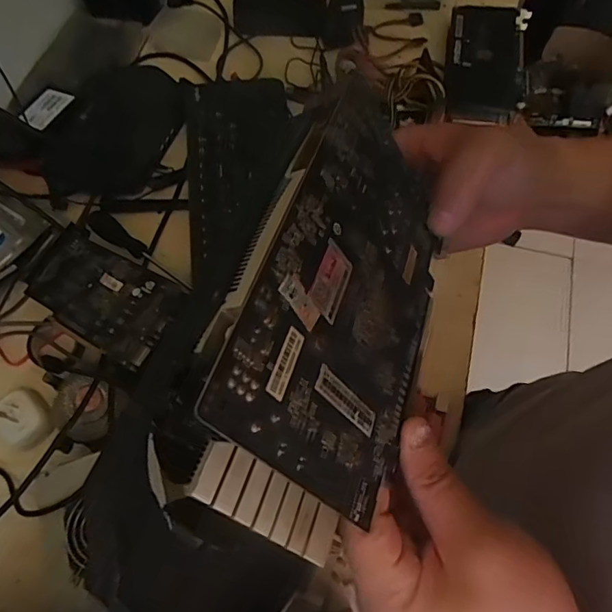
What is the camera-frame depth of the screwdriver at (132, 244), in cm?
61.2
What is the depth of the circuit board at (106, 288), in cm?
56.1
